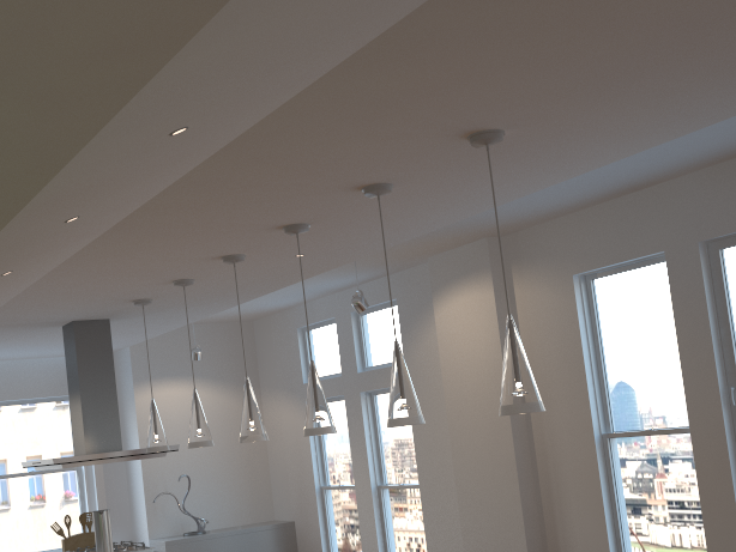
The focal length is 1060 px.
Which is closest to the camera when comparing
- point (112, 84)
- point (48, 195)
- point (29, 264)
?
point (112, 84)

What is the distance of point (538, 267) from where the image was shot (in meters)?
6.94

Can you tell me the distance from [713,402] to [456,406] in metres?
2.12

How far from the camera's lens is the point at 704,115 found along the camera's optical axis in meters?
3.96

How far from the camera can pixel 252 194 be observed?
168 inches

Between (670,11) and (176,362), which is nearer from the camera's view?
(670,11)

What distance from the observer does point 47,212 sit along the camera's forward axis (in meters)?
3.23

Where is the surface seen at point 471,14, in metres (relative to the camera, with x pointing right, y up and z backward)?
(0.25, 0.64, -2.68)

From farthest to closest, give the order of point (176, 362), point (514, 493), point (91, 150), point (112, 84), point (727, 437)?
point (176, 362)
point (514, 493)
point (727, 437)
point (91, 150)
point (112, 84)

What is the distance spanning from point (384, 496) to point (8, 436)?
144 inches

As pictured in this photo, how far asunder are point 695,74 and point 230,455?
24.5 ft

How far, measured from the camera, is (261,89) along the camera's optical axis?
2.74 m

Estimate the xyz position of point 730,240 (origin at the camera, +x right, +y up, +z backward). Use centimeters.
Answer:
(190, 18, -576)

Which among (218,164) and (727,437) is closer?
(218,164)

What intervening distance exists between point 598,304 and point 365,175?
290 cm

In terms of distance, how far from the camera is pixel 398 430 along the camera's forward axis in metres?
8.57

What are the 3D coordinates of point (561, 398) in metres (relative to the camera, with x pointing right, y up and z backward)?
(1.22, -0.78, -6.78)

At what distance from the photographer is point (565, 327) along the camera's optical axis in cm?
674

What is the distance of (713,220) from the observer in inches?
227

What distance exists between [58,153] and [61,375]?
25.9 ft

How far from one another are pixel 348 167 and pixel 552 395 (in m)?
3.30

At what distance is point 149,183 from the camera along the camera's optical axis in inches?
143

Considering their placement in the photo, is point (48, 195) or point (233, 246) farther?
point (233, 246)
